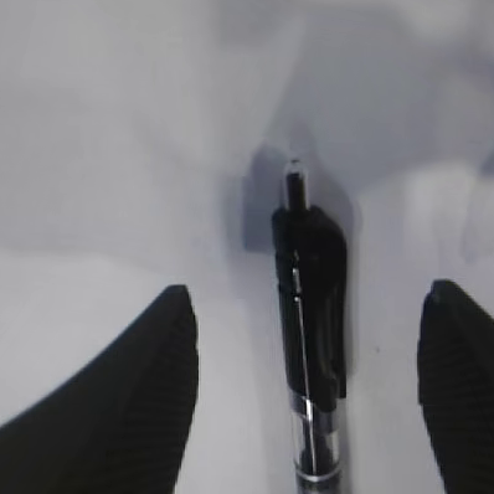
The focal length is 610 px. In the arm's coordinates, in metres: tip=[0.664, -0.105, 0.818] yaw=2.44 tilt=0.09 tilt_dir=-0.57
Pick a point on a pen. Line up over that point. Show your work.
Pen: pixel (310, 248)
Where the gripper would land: (306, 270)
Error right in the picture ≈ 0.001 m
Error up in the picture ≈ 0.005 m
Picture right, in the arm's axes = (cos(yaw), sin(yaw)) = (cos(2.44), sin(2.44)) = (-0.764, 0.645)
Picture up, in the arm's axes = (-sin(yaw), cos(yaw)) = (-0.645, -0.764)
Move = error right × picture right + error up × picture up = 0.001 × (-0.764, 0.645) + 0.005 × (-0.645, -0.764) = (-0.004, -0.003) m
New position = tip + move = (0.664, -0.105) + (-0.004, -0.003) = (0.660, -0.108) m
Length of the move = √((-0.004)² + (-0.003)²) = 0.005 m
Lined up before moving (within 0.02 m)? 0.005 < 0.02, so yes
